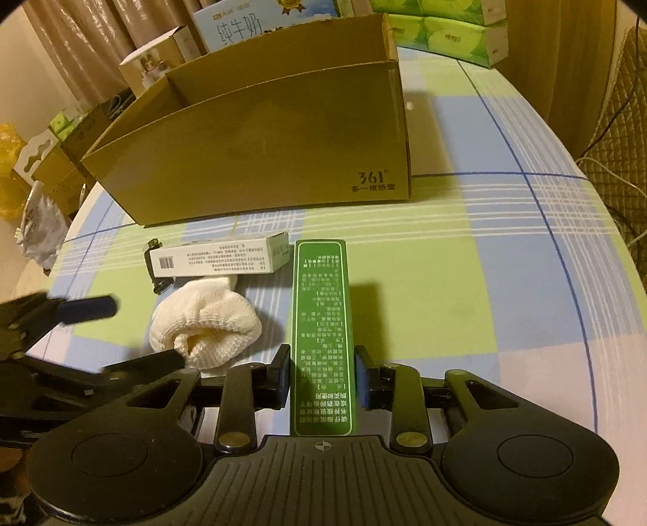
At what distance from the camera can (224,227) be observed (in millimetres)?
300

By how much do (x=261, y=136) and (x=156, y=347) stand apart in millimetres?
178

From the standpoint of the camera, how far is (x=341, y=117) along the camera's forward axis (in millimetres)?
190

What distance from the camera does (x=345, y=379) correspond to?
0.12 meters

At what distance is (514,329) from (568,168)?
21.4 centimetres

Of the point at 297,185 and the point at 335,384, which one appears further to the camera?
the point at 297,185

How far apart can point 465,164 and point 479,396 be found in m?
0.26

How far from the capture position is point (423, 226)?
239 millimetres

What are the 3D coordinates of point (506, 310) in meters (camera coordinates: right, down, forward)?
(0.129, 0.021, 0.185)

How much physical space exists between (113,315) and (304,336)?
0.18 metres

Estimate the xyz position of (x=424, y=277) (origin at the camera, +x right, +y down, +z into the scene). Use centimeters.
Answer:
(7.5, -0.2, 21.6)

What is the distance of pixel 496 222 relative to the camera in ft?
0.73

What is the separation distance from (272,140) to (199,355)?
167 millimetres

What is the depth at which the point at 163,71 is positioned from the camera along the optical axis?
16.87 inches

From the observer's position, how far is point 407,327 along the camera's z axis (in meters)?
0.20

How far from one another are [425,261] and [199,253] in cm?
17.9

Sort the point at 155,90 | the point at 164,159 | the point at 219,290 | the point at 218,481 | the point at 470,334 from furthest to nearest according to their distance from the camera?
1. the point at 155,90
2. the point at 164,159
3. the point at 219,290
4. the point at 470,334
5. the point at 218,481

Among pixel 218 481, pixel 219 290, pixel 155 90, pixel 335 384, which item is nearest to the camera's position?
pixel 218 481

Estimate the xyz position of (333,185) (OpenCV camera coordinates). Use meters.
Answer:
(0.009, -0.081, 0.251)

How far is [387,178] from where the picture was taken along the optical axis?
236mm

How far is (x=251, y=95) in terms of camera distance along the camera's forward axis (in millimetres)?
178

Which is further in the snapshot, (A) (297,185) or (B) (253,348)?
(A) (297,185)

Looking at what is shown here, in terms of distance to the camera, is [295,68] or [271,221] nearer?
[271,221]
